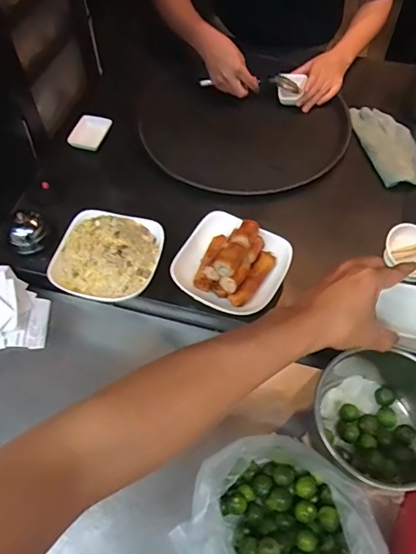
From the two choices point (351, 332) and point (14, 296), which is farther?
point (14, 296)

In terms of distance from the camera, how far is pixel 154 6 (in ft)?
3.147

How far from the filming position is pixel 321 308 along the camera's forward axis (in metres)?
0.426

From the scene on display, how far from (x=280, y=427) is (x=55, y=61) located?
726mm

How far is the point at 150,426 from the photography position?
347 millimetres

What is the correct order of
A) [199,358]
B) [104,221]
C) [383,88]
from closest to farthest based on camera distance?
[199,358]
[104,221]
[383,88]

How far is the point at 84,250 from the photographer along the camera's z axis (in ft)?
2.081

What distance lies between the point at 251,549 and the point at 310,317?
0.279m

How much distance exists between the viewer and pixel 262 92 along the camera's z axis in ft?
2.964

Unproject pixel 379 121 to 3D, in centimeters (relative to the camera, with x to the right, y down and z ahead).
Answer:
(32.7, -29.8, 85.1)

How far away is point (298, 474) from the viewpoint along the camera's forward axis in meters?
0.533

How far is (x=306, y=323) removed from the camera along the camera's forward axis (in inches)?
16.37

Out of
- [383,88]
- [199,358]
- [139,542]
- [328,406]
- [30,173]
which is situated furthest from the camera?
[383,88]

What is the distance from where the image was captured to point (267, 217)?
781 mm

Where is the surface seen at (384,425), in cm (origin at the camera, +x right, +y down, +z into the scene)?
(22.8, 19.1, 57.4)

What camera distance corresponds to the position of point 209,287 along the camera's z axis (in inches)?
25.42

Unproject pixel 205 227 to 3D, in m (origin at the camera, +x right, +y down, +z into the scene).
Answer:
(-0.003, -0.076, 0.680)

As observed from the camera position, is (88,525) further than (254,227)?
No

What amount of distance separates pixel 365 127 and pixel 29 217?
627 millimetres

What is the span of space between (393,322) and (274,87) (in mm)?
594

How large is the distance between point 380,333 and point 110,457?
0.943 ft

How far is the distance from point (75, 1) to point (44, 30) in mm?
101

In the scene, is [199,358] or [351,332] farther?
[351,332]
